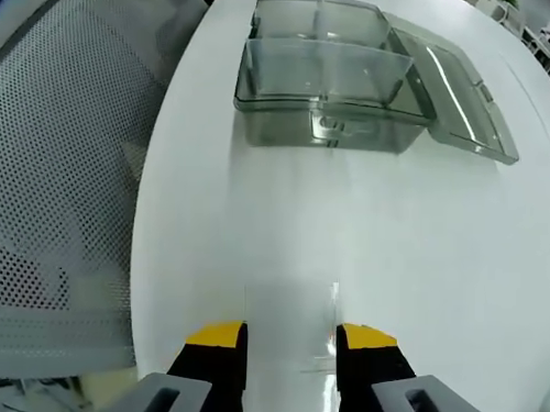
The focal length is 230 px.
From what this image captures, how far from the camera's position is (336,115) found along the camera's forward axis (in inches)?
4.46

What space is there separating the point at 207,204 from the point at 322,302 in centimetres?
9.2

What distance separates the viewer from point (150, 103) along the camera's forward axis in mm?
187

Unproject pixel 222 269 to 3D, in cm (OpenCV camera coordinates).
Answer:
(-3.1, 3.7, 13.1)

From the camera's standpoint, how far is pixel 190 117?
0.17 metres

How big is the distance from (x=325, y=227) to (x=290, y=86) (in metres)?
0.11

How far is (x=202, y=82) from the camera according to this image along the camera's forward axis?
178 mm

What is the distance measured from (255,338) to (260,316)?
0.01 m

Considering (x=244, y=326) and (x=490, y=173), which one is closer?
(x=244, y=326)

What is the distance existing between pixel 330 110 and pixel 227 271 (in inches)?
4.16

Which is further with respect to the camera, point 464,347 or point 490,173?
point 490,173

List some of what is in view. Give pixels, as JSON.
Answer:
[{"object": "thin clear divider panel", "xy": [294, 331]}]

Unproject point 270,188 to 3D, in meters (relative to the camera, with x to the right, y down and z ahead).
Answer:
(-0.003, -0.011, 0.145)

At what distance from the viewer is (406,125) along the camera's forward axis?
0.368 ft

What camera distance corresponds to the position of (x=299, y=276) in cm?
12.8

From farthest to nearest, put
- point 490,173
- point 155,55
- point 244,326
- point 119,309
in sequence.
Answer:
point 155,55
point 490,173
point 119,309
point 244,326

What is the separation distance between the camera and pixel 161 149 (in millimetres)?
158

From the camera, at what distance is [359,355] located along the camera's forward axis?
6.9 centimetres
